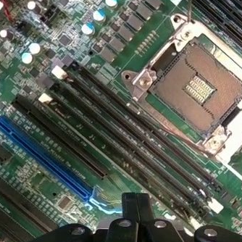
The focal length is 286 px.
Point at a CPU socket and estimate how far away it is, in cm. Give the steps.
Position in the image: (196, 86)
Endpoints: (164, 130), (234, 49)
Size in pixels = √((234 − 164)² + (130 − 49)²) = 107 px
True size ≈ 8.1 cm
Distance = focal length × true size / size in pixels = 286 × 8.1 / 107 = 21.7 cm
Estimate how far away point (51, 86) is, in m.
0.198
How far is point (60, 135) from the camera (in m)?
0.215
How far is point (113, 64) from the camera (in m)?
0.217
